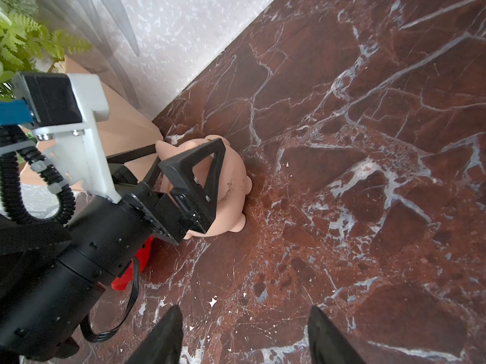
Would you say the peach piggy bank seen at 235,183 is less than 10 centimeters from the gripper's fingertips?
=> Nope.
